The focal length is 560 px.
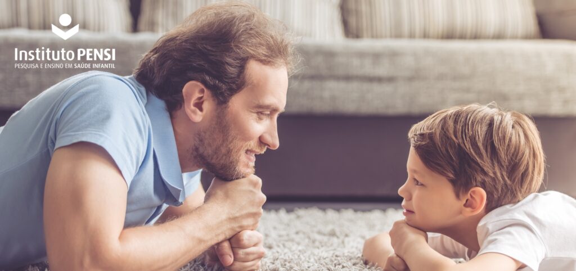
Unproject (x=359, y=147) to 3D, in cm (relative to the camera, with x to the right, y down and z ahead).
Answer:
(22, 4, 175)

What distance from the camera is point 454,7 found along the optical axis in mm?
2180

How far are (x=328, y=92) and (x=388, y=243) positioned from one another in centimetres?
65

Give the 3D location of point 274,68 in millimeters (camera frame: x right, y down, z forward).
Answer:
(-25, -126, 1049)

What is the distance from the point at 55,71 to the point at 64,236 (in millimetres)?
961

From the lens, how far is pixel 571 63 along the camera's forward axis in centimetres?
176

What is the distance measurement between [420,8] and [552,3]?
1.64ft

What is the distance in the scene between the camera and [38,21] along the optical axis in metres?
1.90

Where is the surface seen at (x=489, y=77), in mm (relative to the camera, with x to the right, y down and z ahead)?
(625, -179, 1738)

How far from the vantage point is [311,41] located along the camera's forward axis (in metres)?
1.70

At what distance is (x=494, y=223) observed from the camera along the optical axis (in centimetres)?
96

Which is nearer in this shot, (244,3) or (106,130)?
(106,130)

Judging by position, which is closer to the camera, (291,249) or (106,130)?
(106,130)

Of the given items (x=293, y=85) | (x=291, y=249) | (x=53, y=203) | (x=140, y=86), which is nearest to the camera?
(x=53, y=203)

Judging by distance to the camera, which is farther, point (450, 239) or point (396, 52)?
point (396, 52)

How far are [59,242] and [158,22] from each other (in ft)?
4.54

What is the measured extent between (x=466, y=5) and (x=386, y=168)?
84 centimetres

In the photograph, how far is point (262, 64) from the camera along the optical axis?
3.42ft

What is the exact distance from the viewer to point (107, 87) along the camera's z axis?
867 millimetres

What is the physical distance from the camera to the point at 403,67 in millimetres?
1711

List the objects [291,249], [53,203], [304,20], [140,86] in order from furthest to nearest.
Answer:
[304,20]
[291,249]
[140,86]
[53,203]

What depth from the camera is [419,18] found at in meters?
2.16

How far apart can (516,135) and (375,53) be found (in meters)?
0.75
